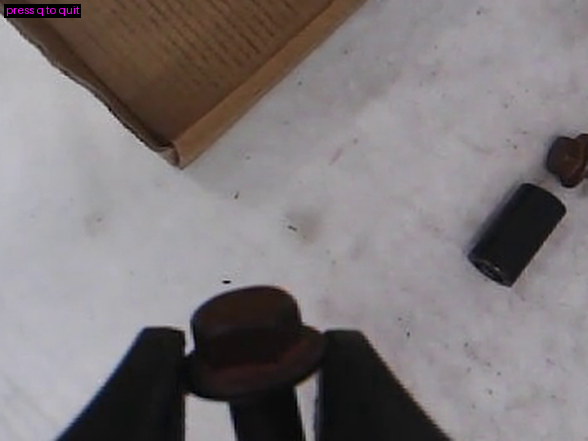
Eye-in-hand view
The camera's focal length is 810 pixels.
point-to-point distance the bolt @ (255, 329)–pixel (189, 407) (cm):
18.7
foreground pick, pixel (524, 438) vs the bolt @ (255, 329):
bolt @ (255, 329)
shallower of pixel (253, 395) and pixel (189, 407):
pixel (253, 395)
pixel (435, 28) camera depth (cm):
30.6
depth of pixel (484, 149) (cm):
30.3
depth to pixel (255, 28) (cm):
29.9
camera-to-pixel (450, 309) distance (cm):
29.7
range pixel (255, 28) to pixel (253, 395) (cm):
21.4
